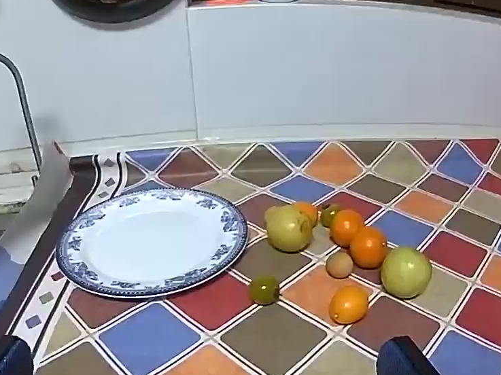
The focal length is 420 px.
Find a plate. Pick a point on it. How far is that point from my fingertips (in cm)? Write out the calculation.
Where the fingertips would meet: at (203, 329), depth ~ 13.1 cm
Plate: at (150, 241), depth ~ 48.8 cm
Ahead = object depth - fingertip depth = 48.8 - 13.1 = 35.7 cm
Right of the fingertips ~ -6.3 cm
Down from the fingertips ~ -1.0 cm
Total distance = sqrt(ahead**2 + right**2 + down**2) = sqrt(35.7**2 + (-6.3)**2 + (-1.0)**2) = 36.3 cm
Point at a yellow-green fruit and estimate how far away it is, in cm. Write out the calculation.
Position in the image: (286, 223)
Edge pixels: (266, 228), (311, 228)
Size in pixels = 311 - 266 = 45 px
True size ~ 4.8 cm
Depth = focal length * true size / size in pixels = 420 * 4.8 / 45 = 44.8 cm
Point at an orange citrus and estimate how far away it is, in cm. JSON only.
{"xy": [370, 244], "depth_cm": 39.8}
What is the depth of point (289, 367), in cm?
31.9
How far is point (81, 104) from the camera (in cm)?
61.0
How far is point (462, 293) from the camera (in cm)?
36.3
